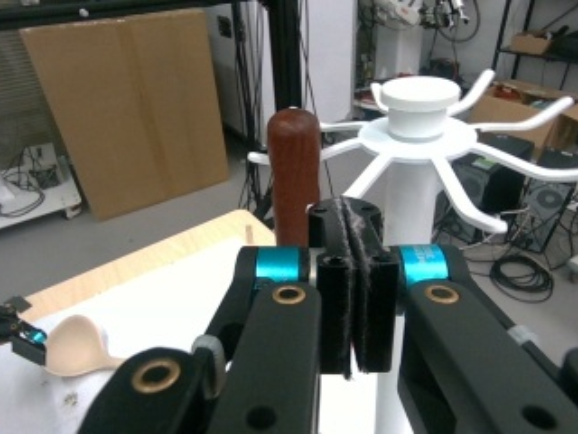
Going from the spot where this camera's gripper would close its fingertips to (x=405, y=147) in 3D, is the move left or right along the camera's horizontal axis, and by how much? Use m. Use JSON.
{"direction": "right", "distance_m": 0.029}

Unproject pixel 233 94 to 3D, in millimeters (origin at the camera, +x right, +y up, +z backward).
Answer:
(-330, 736, -2374)

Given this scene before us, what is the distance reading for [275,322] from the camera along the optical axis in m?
0.06

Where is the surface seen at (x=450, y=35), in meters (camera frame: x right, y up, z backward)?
(1.275, 1.430, -3.038)

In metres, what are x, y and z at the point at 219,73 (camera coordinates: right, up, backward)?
(-0.420, 0.872, -2.389)

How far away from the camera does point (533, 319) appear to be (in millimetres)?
1329

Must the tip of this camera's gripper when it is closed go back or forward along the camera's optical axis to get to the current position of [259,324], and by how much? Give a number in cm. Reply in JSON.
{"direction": "back", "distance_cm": 5.0}

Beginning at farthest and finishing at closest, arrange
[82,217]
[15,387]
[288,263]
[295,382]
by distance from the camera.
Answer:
[82,217] → [15,387] → [288,263] → [295,382]

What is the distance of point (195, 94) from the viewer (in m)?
1.95

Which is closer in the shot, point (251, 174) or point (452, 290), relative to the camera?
point (452, 290)

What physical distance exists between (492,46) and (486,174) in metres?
1.90

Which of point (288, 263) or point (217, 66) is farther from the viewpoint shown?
point (217, 66)

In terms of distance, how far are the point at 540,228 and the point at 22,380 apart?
5.569 ft

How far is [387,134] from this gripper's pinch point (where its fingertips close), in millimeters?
56

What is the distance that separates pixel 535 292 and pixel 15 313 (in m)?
1.58

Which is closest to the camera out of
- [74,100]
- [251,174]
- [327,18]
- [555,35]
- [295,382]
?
[295,382]

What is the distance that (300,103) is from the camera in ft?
4.83

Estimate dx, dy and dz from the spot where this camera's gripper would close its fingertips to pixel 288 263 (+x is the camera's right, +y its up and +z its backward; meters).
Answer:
(-0.012, -0.002, 0.025)

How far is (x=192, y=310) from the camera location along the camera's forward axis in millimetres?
628

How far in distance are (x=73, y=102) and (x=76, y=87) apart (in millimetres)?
66

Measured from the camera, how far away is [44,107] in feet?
7.62

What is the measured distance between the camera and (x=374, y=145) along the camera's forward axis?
0.463 ft

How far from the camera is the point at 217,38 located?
224.9 cm

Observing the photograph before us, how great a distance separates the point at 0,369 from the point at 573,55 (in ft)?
10.05

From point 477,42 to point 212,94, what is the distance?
2.16 meters

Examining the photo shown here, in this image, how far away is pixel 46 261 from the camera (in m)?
1.76

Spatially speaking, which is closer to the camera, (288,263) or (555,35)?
(288,263)
